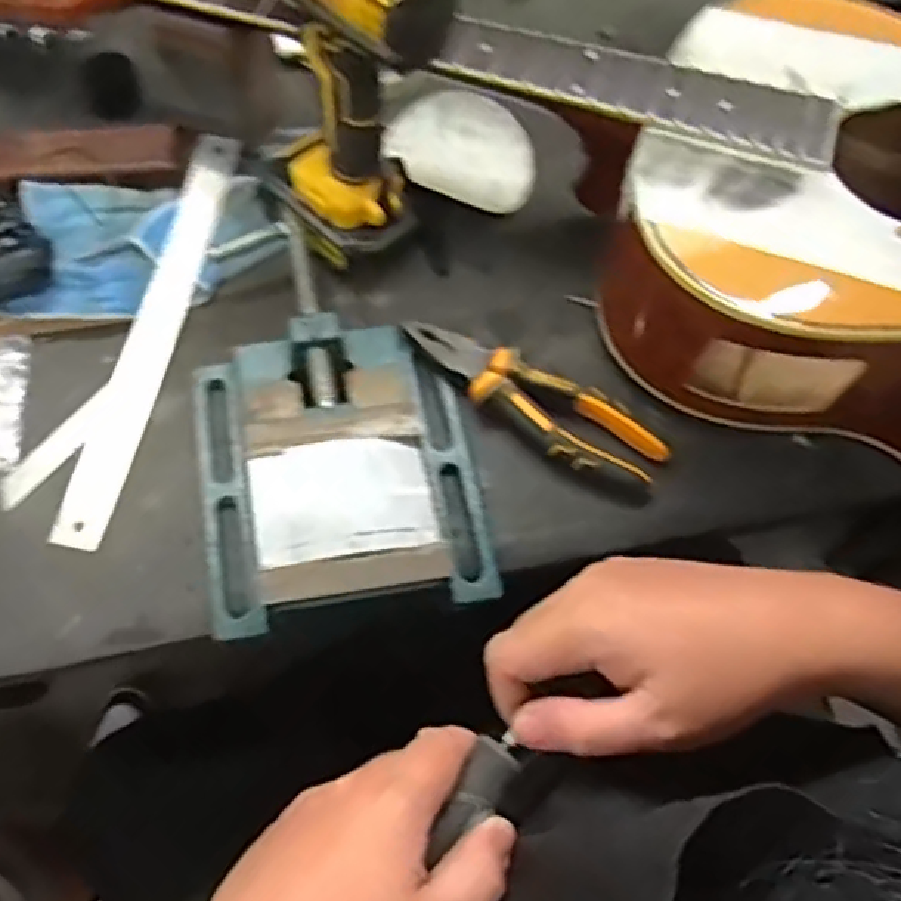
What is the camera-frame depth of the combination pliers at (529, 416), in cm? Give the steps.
Edges: (403, 322), (653, 483)
True span across the line of sight ≈ 18.5 cm
Span in pixels = √((653 - 403)² + (483 - 322)²) = 297 px
Focal length ≈ 830 px
Distance from the camera = focal length × true span / span in pixels = 830 × 18.5 / 297 = 51.7 cm
